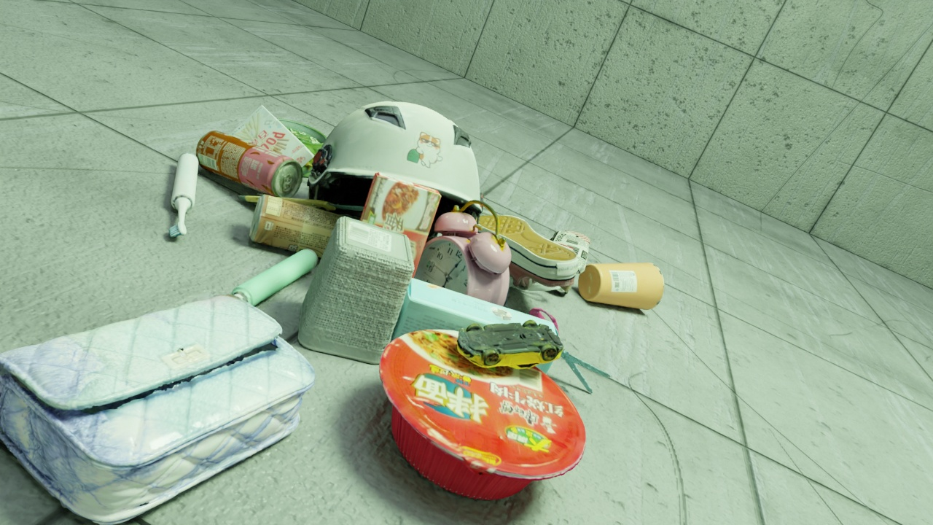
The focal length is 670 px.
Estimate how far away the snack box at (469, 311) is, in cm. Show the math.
Edge pixels: (393, 333), (557, 329)
True span ≈ 17.5 cm
Apparent span = sqrt((557 - 393)^2 + (333 - 329)^2) = 164 px
Distance from the camera = focal length * true span / apparent span = 670 * 17.5 / 164 = 71.5 cm
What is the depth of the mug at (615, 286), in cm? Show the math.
Edge pixels: (577, 285), (664, 285)
True span ≈ 13.9 cm
Apparent span = 664 - 577 = 87 px
Distance from the camera = focal length * true span / apparent span = 670 * 13.9 / 87 = 107.0 cm
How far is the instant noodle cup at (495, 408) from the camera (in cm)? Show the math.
Edge pixels: (379, 364), (581, 458)
True span ≈ 19.7 cm
Apparent span = sqrt((581 - 379)^2 + (458 - 364)^2) = 223 px
Distance from the camera = focal length * true span / apparent span = 670 * 19.7 / 223 = 59.2 cm
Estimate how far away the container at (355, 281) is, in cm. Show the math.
Edge pixels: (378, 226), (336, 356)
True span ≈ 13.8 cm
Apparent span = sqrt((378 - 336)^2 + (356 - 226)^2) = 137 px
Distance from the camera = focal length * true span / apparent span = 670 * 13.8 / 137 = 67.5 cm
